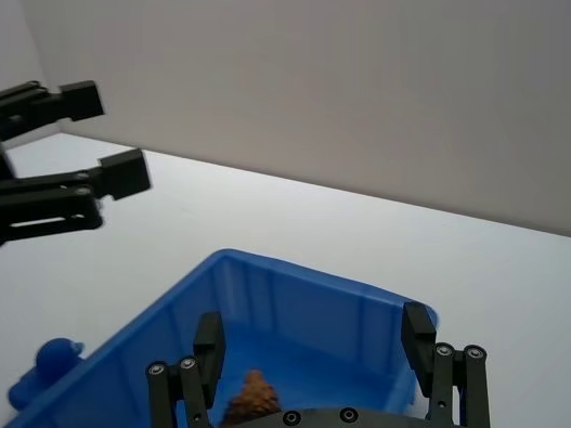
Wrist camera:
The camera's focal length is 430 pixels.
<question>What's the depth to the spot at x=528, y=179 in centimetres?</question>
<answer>Approximately 46.7 cm.</answer>
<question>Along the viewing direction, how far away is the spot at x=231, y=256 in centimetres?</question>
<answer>Its depth is about 34.2 cm.</answer>
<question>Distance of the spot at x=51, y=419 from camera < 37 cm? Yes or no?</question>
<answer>Yes</answer>
